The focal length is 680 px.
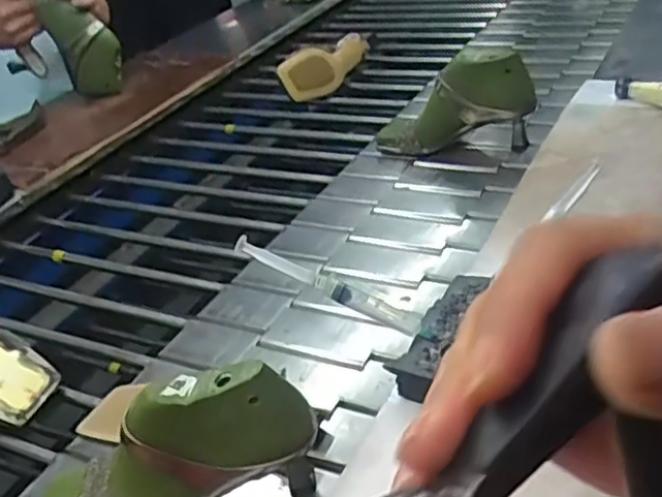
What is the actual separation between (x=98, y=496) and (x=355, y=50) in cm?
99.5

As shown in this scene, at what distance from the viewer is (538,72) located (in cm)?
113.5

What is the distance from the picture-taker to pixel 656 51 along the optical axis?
1083 mm

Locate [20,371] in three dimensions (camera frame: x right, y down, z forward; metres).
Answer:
(-0.301, 0.123, 0.705)

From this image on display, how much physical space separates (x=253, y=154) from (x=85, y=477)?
637 mm

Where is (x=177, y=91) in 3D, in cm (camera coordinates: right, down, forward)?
(-29.5, -30.6, 142.3)

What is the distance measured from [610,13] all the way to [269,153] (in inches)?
29.01

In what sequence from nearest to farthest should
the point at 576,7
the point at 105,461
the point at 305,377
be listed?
1. the point at 105,461
2. the point at 305,377
3. the point at 576,7

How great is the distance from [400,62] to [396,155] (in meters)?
0.424

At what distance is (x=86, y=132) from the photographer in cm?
134.4

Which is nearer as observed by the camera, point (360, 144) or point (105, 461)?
point (105, 461)

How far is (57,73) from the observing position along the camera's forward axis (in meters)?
1.410

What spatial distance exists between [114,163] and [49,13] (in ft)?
0.967

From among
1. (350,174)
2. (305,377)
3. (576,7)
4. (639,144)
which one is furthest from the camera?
(576,7)

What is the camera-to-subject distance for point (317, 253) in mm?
824

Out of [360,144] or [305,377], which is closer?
[305,377]

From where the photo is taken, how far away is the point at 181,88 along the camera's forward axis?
1.430 meters

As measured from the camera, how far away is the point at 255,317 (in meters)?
0.744

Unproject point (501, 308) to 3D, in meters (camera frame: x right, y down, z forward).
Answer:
(0.040, 0.014, 0.155)

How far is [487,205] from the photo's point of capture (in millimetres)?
831

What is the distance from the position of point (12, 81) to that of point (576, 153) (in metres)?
1.060

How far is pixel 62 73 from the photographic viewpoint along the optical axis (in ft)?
4.648

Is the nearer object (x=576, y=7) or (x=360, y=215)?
(x=360, y=215)
